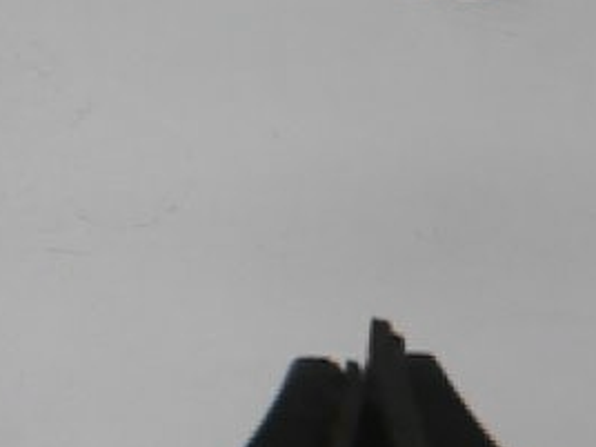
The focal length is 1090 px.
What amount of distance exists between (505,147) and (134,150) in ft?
0.460

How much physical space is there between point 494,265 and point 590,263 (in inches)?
1.34

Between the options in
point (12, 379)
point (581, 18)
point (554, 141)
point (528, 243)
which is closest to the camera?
point (12, 379)

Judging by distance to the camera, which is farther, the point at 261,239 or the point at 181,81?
the point at 181,81

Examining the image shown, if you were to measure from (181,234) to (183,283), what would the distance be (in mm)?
21

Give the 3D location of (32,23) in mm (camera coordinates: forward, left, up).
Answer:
(449, 107, 81)

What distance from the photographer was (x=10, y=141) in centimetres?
41.3

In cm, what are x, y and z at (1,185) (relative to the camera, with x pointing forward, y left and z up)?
(40.1, 10.6, 1.4)

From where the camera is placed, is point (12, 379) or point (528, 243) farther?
point (528, 243)

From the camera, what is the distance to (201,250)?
1.267ft

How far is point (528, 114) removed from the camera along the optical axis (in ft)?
1.392

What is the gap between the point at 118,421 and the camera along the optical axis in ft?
1.142

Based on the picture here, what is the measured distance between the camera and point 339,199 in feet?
1.310

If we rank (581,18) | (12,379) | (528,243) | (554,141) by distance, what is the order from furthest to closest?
(581,18)
(554,141)
(528,243)
(12,379)

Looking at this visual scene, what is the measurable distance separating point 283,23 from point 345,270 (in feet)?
0.405

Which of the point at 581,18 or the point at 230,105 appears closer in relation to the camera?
the point at 230,105

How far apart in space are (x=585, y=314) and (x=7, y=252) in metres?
0.199

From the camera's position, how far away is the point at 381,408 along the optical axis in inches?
3.97

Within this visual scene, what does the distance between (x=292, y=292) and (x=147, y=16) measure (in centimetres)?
14.5

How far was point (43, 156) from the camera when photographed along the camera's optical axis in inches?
16.12

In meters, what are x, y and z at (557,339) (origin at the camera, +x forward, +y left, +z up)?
(0.365, -0.087, -0.039)

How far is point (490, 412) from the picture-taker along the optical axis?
0.349m

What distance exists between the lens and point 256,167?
40.7 centimetres
